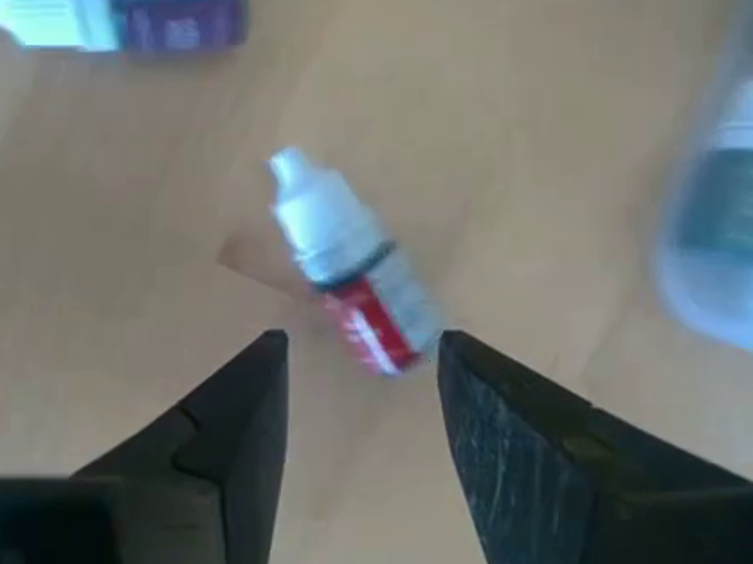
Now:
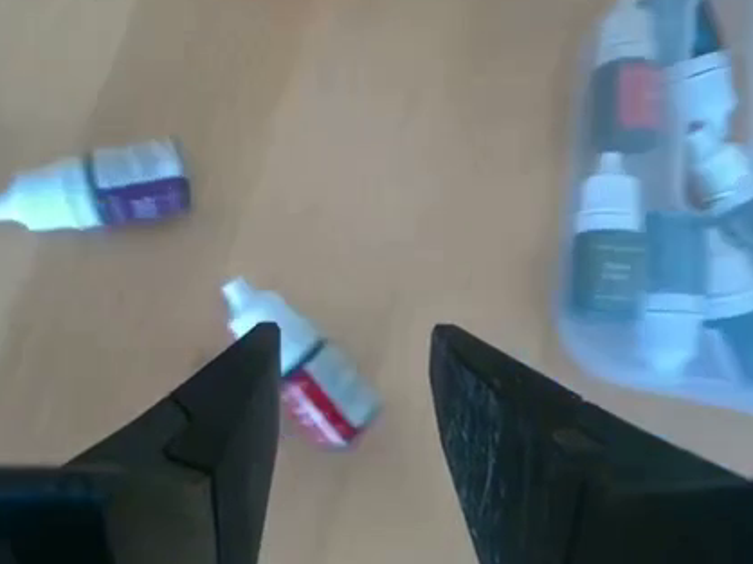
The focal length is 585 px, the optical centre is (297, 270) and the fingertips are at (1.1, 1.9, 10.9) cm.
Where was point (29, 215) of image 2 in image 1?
[21, 21]
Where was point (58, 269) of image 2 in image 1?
[55, 104]
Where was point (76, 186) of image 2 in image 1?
out of view
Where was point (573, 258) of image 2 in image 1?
[700, 180]
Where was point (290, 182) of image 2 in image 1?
[373, 28]
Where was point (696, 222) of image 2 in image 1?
out of view
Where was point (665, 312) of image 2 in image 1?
out of view
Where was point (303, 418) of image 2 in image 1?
[353, 336]
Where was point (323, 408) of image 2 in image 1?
[377, 326]
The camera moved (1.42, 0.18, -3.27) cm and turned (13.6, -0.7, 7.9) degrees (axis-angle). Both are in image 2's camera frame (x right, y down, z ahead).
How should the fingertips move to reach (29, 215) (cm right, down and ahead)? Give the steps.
In image 1: (21, 21)
Lens distortion: small
Without the rotation = (21, 21) rotated by (-13.6, 0.7, -7.9) degrees = (26, 209)
Shift in y = 209 - 215 = -6 px, too small to triangulate
Depth by eye ≈ 13.6 cm
Right of the camera = (x - centre x) * depth / focal length = (29 - 297) * 13.6 / 585 = -6.2 cm
Down from the camera = (y - centre y) * depth / focal length = (215 - 270) * 13.6 / 585 = -1.3 cm
From the fingertips = (right, down, depth) - fingertips = (-6.2, -1.3, 13.6) - (1.1, 1.9, 10.9) = (-7.3, -3.2, 2.7) cm
Between the fingers? no
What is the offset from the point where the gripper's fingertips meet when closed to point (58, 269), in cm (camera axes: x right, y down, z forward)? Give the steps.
In image 1: (55, 104)
Lens distortion: small, but there's too little parallax to triangulate reliably
Depth by eye ≈ 14.8 cm
Right of the camera = (x - centre x) * depth / focal length = (58 - 297) * 14.8 / 585 = -6.0 cm
Down from the camera = (y - centre y) * depth / focal length = (269 - 270) * 14.8 / 585 = 0.0 cm
From the fingertips = (right, down, depth) - fingertips = (-6.0, 0.0, 14.8) - (1.1, 1.9, 10.9) = (-7.1, -1.9, 3.9) cm
Between the fingers? no
